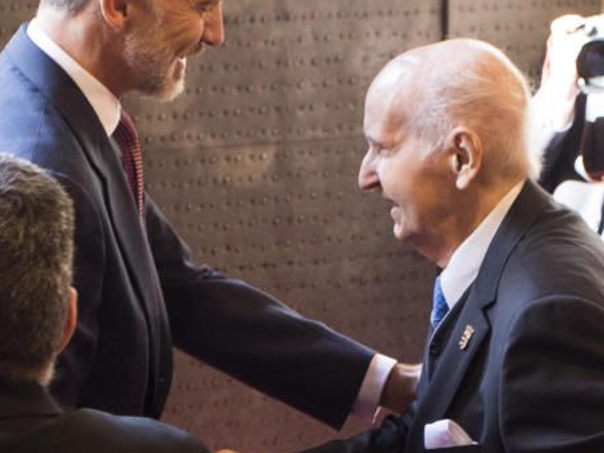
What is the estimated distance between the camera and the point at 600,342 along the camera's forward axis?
7.29 ft

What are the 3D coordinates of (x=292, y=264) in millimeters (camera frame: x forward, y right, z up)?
(4408, -25, -102)

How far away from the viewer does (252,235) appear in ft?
14.3

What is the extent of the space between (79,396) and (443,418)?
589 mm

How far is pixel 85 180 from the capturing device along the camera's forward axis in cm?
253

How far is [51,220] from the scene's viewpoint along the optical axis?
1729 mm

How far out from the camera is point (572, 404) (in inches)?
86.3

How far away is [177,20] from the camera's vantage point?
107 inches

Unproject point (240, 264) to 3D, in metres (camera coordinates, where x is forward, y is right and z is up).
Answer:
(4.35, -0.16, -0.10)

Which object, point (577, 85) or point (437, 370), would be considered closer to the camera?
point (437, 370)

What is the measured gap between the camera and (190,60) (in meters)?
4.24

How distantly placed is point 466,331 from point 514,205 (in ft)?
0.67

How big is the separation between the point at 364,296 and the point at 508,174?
2.08 metres

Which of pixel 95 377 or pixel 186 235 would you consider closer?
pixel 95 377

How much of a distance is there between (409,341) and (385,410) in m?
1.35

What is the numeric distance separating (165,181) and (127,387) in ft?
5.50

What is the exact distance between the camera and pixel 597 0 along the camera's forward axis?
4.70 meters

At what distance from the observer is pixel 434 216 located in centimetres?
247

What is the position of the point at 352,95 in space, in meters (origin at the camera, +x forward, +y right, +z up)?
(4.42, 0.13, 0.35)

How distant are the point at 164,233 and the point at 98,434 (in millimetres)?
1551

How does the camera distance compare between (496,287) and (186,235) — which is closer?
(496,287)
